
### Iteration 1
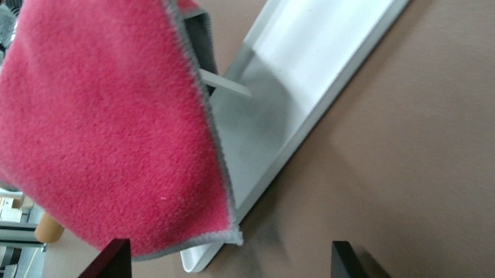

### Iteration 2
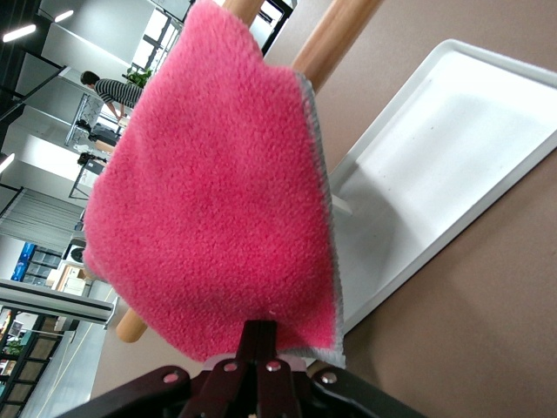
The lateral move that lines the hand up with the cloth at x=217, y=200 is 0.017 m to the left.
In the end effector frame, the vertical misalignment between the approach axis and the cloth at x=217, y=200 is 0.069 m up.
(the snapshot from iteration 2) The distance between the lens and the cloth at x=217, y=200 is 0.144 m.
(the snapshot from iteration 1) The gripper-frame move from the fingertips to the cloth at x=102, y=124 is 0.061 m to the left, 0.060 m up and 0.001 m forward.
